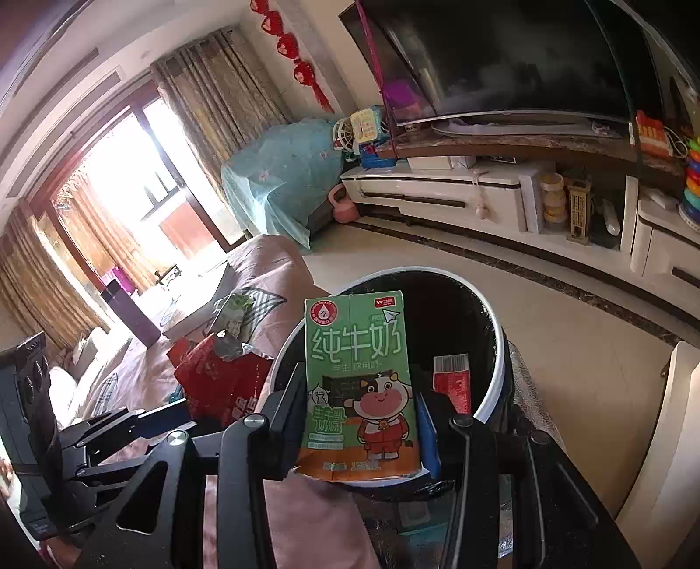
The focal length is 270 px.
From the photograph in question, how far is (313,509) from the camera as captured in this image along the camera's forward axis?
15.8 cm

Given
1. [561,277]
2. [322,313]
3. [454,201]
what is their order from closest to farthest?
[322,313] < [561,277] < [454,201]

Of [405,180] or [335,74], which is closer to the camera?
[405,180]

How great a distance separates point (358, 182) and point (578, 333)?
1.345 m

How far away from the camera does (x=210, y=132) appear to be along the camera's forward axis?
1.833 metres

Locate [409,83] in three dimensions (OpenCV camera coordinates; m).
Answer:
(0.246, -0.995, 0.919)

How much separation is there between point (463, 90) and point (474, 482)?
118.8 cm

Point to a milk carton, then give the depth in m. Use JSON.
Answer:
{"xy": [359, 385], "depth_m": 0.102}

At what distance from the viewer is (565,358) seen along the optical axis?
54.9 centimetres

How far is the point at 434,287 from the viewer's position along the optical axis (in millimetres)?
251

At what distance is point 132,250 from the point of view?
279.3 centimetres

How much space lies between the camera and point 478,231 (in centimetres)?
101.8

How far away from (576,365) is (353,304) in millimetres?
722

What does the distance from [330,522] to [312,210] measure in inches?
66.93

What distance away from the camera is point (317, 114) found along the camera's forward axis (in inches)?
68.12

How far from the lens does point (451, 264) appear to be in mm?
1036

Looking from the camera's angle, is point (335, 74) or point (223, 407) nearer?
point (223, 407)

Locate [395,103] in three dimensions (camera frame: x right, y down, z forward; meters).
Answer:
(0.196, -0.984, 1.077)
